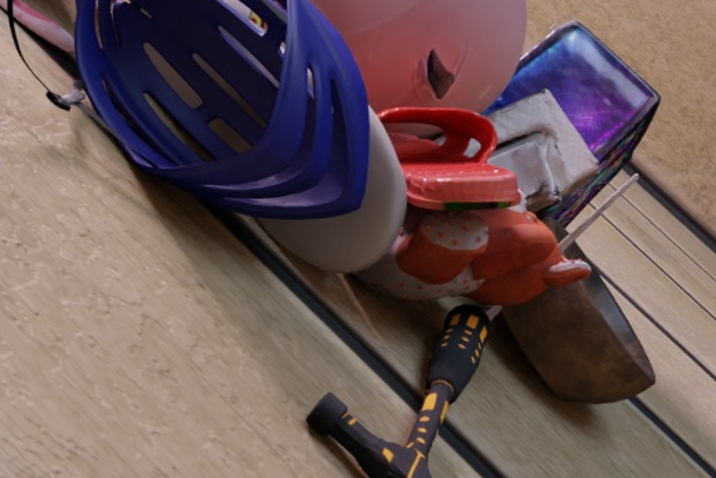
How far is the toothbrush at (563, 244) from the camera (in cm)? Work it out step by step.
Edge pixels: (487, 316), (639, 175)
True size across the line of sight ≈ 16.2 cm
Size in pixels = √((639 - 487)² + (316 - 175)²) = 207 px
Focal length ≈ 1270 px
Distance = focal length · true size / size in pixels = 1270 · 16.2 / 207 = 99.4 cm
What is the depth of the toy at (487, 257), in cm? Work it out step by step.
Edge pixels: (357, 275), (590, 267)
True size across the line of sight ≈ 17.0 cm
Size in pixels = √((590 - 357)² + (275 - 267)²) = 233 px
Distance = focal length · true size / size in pixels = 1270 · 17.0 / 233 = 92.7 cm
